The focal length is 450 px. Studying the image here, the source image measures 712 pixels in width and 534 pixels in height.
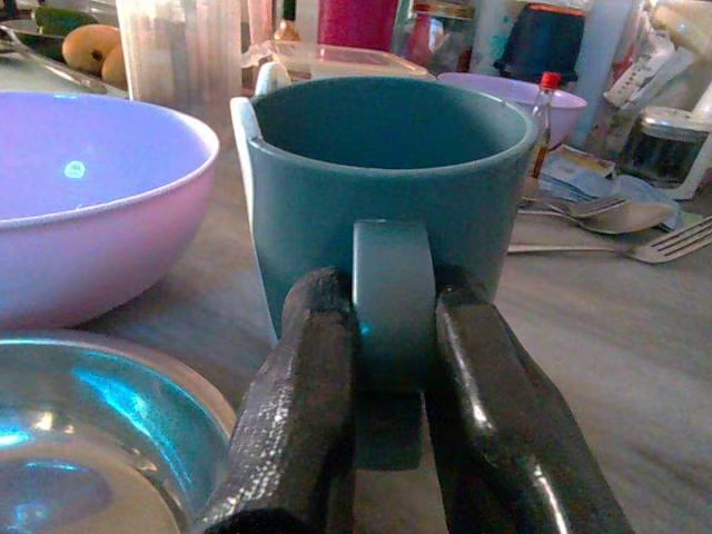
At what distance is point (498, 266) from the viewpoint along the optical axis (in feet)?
0.379

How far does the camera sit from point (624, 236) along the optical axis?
30.1 cm

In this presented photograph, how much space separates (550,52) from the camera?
0.485m

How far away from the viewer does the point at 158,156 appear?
0.704 ft

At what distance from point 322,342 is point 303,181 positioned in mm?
36

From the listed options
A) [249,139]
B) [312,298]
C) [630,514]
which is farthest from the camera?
[630,514]

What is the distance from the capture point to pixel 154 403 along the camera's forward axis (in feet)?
0.410

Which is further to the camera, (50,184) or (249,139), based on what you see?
(50,184)

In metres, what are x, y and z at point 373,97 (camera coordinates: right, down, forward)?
(0.006, -0.056, 0.153)

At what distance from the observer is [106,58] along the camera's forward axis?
1.581 ft

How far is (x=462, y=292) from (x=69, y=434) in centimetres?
11.9

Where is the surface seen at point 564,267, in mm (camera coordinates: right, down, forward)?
(119, 4, 257)

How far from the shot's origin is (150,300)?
19.0 centimetres

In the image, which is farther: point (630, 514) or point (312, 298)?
point (630, 514)

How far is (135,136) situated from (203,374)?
0.128 meters

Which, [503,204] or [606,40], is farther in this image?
[606,40]

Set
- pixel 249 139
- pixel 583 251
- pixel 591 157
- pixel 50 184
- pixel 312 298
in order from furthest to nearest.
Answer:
pixel 591 157 > pixel 583 251 > pixel 50 184 > pixel 249 139 > pixel 312 298

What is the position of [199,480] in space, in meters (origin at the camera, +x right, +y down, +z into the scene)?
(-0.040, 0.056, 0.116)

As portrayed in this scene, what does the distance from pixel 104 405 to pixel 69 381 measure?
12mm

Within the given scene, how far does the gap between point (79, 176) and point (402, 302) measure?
0.205m

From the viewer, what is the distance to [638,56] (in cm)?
43.6

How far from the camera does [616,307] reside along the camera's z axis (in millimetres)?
227

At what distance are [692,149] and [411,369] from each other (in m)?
0.423
